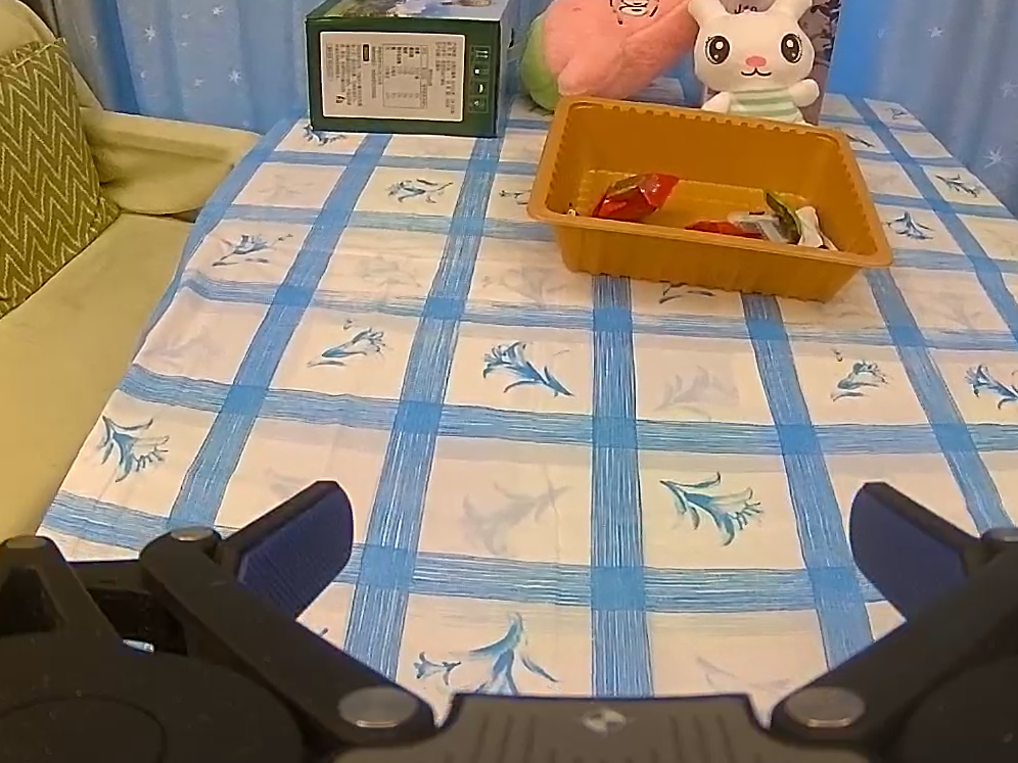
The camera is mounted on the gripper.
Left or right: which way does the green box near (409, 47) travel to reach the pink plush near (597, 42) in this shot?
right
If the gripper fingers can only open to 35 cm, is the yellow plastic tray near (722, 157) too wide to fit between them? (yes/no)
no
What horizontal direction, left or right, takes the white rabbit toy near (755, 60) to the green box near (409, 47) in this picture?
left
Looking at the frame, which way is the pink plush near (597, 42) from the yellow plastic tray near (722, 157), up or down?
up
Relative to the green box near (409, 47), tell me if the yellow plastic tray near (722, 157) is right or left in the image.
right
